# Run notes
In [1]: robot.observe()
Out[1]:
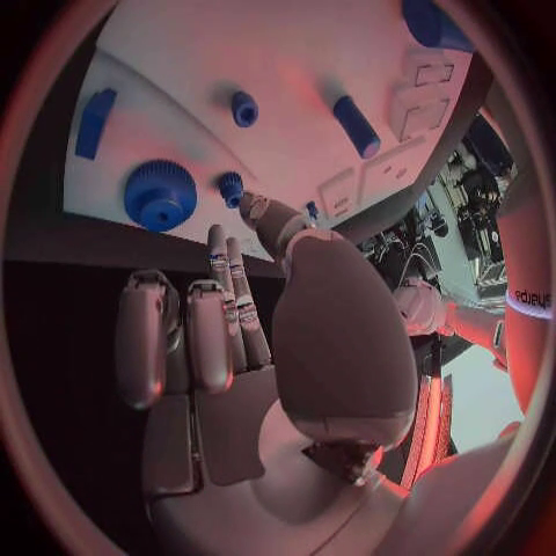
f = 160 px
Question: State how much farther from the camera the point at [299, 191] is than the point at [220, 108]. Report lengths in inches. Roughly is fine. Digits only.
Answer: 5

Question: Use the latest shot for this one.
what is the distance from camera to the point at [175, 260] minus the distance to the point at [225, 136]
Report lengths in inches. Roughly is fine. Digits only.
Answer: 5

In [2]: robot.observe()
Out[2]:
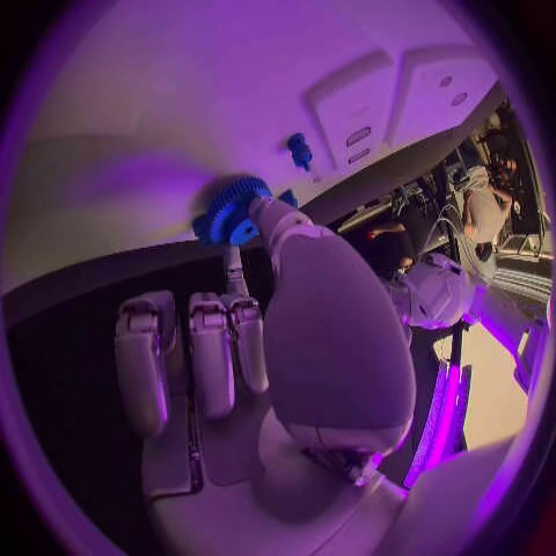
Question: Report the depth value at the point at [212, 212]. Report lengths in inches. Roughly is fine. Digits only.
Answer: 5

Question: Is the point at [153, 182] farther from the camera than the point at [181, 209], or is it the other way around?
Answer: point at [181, 209]

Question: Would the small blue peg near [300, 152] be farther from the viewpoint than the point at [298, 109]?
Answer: yes

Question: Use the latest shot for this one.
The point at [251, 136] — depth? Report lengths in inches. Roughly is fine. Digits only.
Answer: 3

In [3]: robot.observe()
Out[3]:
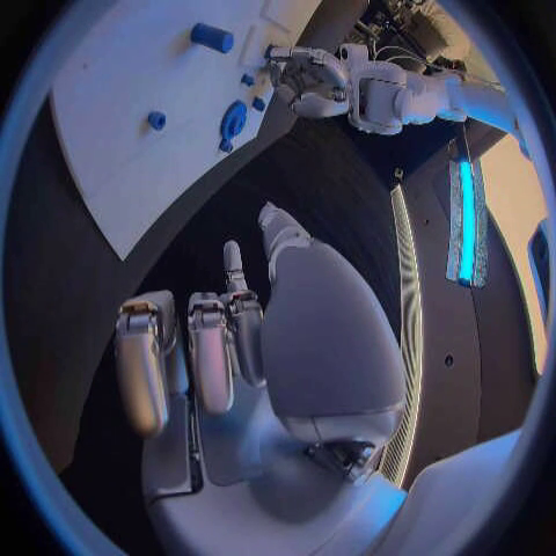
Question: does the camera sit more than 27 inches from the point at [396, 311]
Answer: yes

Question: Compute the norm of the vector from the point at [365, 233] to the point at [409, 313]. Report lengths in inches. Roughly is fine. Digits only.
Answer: 28

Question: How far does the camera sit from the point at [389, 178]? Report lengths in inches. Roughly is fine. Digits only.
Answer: 80

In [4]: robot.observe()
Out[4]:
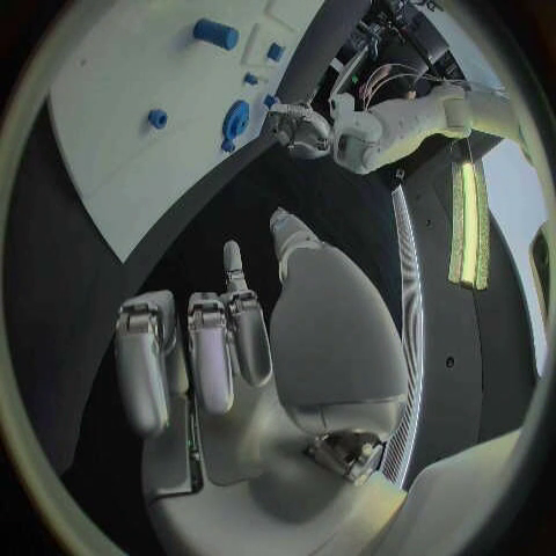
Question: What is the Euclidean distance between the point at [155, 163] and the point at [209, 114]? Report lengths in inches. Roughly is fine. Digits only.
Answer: 4

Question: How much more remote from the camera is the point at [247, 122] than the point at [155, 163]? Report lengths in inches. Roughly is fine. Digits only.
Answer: 4

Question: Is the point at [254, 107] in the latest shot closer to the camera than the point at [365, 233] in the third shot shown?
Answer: yes

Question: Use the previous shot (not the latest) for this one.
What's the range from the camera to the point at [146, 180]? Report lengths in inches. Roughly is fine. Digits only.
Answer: 5

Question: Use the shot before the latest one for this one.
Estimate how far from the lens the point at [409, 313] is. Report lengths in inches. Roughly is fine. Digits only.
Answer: 42

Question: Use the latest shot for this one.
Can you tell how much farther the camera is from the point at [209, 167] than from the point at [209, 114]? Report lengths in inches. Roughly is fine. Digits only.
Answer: 4

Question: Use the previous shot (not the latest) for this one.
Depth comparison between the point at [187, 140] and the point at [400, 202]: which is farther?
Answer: point at [400, 202]

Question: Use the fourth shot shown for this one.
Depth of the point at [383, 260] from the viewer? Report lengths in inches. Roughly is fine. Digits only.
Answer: 47

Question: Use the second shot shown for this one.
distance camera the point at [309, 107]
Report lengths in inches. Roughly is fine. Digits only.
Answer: 3

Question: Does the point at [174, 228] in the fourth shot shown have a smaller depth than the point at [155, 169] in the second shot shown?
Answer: no

